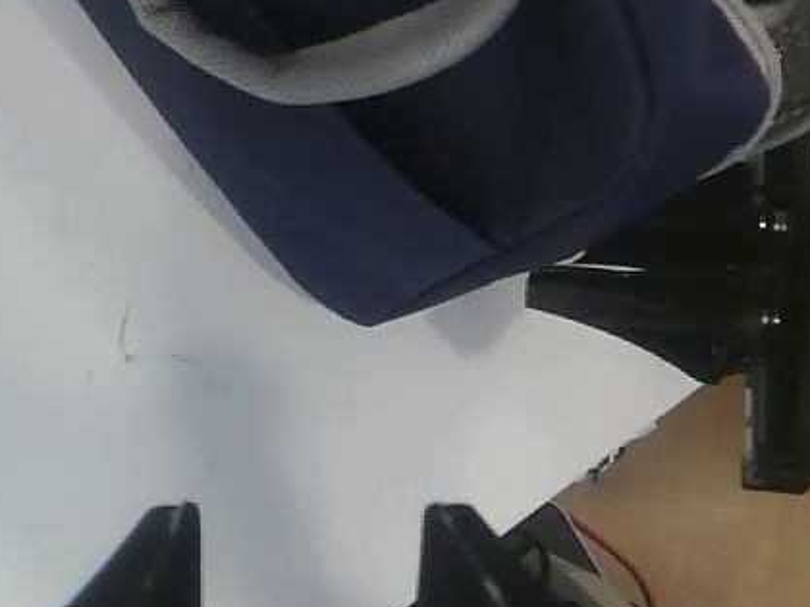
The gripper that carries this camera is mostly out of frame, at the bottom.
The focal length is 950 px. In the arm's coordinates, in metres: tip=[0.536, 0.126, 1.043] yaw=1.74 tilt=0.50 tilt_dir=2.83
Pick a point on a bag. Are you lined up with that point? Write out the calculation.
Bag: at (284, 35)
Where the gripper would land: (141, 460)
Gap right in the image: about 0.022 m
Gap up in the image: about 0.119 m
Image right, in the arm's axes = (cos(yaw), sin(yaw)) = (cos(1.74), sin(1.74)) = (-0.168, 0.986)
Image up, in the arm's axes = (-sin(yaw), cos(yaw)) = (-0.986, -0.168)
Move = gap right * image right + gap up * image up = 0.022 * (-0.168, 0.986) + 0.119 * (-0.986, -0.168) = (-0.121, 0.002) m
Target = tip + move = (0.536, 0.126) + (-0.121, 0.002) = (0.415, 0.128) m
Distance to move = sqrt((-0.121)^2 + 0.002^2) = 0.121 m
Lined up (within 0.02 m)? 0.121 >= 0.02, so no
